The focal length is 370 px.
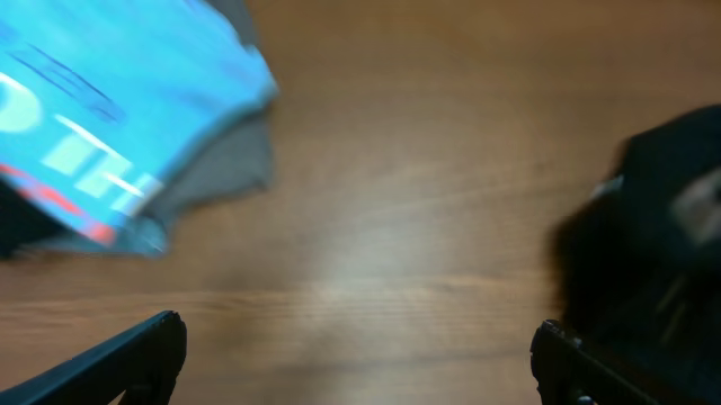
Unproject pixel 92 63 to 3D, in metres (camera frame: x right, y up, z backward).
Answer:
(-0.182, 0.095, -0.245)

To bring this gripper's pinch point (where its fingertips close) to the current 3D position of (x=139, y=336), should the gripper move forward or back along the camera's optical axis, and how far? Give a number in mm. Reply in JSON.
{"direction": "back", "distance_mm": 19}

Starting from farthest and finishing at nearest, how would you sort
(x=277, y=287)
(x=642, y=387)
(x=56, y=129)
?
(x=277, y=287) → (x=56, y=129) → (x=642, y=387)

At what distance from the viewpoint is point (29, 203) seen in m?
0.247

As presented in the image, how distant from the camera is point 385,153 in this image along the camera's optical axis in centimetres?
39.8

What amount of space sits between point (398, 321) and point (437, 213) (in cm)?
11.8

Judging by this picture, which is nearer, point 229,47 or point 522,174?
point 229,47

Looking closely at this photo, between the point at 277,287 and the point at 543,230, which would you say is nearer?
the point at 277,287

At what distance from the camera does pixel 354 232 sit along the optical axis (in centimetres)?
37.2

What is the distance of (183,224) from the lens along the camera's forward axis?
1.157 feet

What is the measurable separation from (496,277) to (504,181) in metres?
0.107

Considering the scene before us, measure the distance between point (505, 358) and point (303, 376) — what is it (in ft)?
0.648

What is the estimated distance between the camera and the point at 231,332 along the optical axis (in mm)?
335

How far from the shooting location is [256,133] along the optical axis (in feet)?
1.119

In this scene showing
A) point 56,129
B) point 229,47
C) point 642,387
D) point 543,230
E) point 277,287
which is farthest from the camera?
point 543,230

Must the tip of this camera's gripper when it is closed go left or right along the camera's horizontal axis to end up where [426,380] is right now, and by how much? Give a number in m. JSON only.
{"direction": "right", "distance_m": 0.062}

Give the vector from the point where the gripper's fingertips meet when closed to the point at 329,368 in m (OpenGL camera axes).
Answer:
(-0.030, -0.119, -0.243)

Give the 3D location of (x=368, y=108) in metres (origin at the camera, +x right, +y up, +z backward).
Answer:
(0.007, 0.106, -0.409)

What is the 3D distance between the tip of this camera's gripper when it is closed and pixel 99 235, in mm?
244

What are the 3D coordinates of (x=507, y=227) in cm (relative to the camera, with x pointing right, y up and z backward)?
(15.7, -2.6, -39.5)

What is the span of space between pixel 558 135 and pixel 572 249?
135 mm

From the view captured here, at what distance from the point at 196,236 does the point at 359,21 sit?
0.306 metres

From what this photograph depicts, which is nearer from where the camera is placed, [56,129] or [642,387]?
[642,387]

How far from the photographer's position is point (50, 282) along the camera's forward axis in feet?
1.068

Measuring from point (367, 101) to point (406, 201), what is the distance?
122 mm

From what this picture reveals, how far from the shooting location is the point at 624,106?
45.6cm

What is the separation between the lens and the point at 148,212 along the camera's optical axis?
0.990ft
